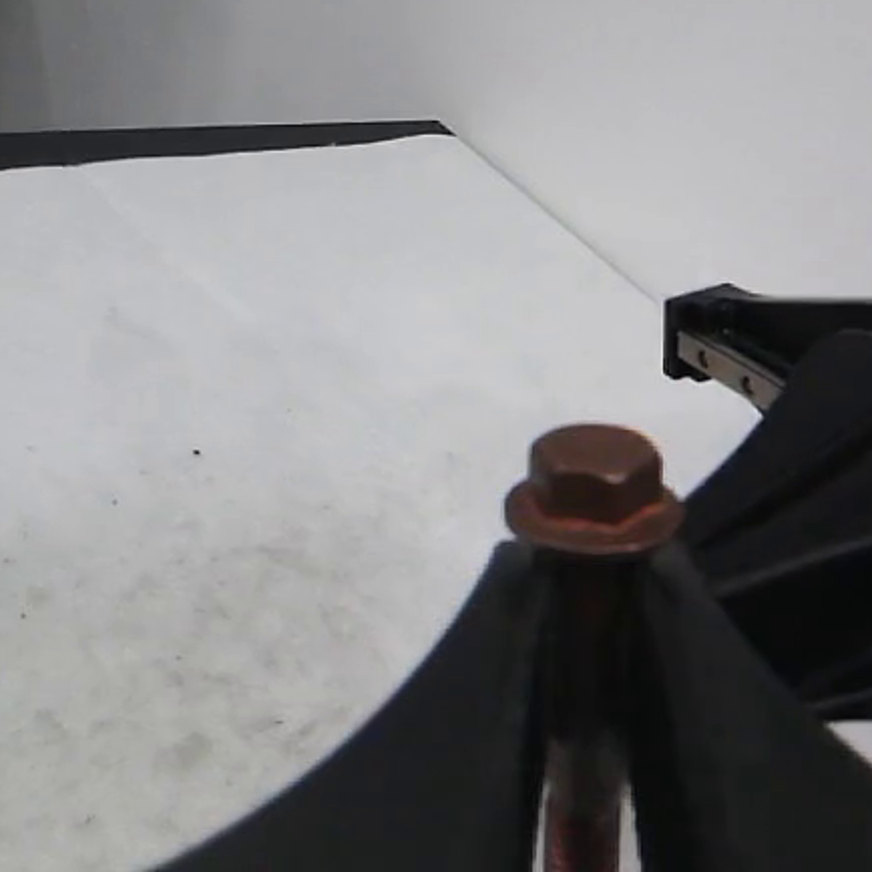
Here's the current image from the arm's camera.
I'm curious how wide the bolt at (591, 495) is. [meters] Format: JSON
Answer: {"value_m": 0.017}
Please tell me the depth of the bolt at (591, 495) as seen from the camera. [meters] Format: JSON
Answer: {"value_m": 0.106}
